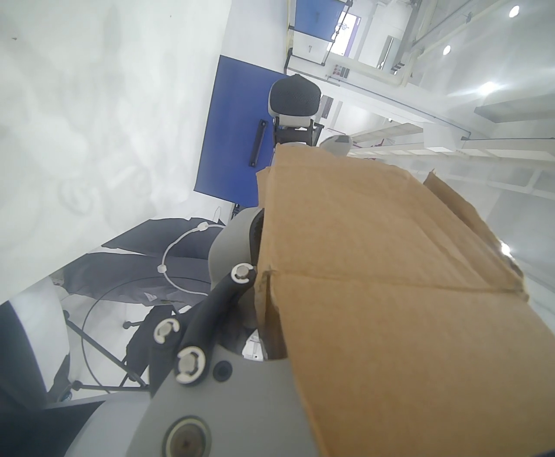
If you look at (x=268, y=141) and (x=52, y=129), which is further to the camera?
(x=268, y=141)

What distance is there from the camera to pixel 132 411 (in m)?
0.357

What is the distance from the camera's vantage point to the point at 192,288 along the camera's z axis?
742mm

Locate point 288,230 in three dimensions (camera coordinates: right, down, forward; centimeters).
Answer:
(0.8, 0.1, 8.4)

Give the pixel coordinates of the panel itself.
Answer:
[390,304]

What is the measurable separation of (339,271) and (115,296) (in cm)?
98.2

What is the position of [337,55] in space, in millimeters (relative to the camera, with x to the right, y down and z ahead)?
(1606, -4124, 4737)

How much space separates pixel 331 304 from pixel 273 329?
0.78 inches

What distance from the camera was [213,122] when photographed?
0.566 metres

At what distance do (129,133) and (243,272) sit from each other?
0.322 metres

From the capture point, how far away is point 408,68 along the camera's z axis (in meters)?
4.624

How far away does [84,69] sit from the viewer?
194 mm

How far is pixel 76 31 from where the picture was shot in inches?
6.69

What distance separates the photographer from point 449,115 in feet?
15.043

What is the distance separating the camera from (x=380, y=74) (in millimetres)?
4702

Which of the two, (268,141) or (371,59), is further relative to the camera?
(371,59)

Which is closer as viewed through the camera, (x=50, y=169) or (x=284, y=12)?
(x=50, y=169)

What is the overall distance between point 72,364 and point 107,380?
1.545ft
